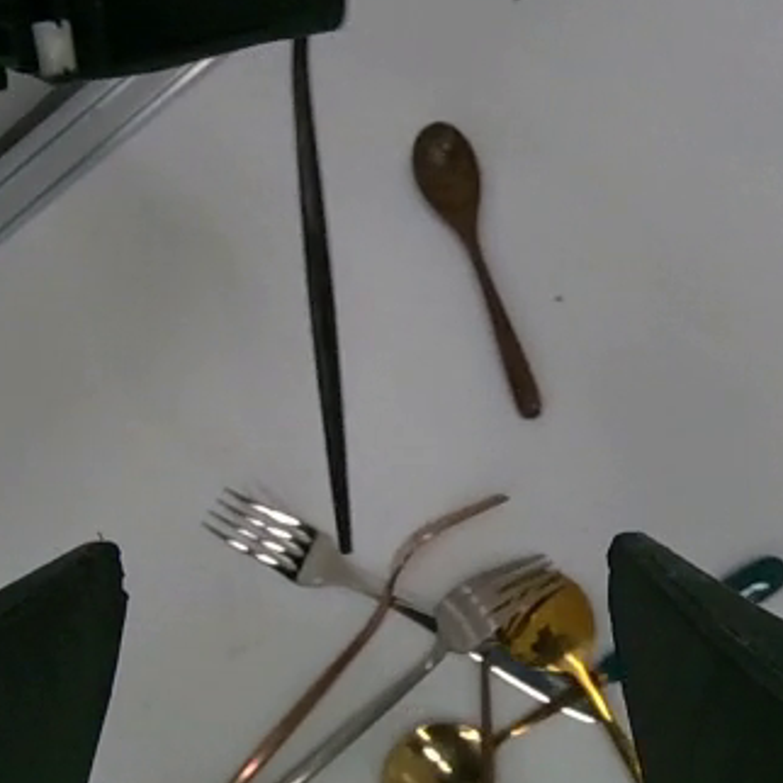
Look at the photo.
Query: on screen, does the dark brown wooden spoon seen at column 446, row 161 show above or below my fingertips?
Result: The dark brown wooden spoon seen at column 446, row 161 appears above the fingertips in the camera image.
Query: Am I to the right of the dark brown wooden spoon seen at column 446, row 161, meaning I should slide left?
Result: No
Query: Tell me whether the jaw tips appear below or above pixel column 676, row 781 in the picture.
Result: The jaw tips appear above pixel column 676, row 781 in the picture.
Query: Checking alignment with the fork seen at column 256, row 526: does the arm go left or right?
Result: Hmm, left.
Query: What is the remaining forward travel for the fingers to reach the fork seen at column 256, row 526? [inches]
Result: Approx. 6.9in.
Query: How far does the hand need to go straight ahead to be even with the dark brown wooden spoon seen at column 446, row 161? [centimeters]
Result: 32.2cm more.
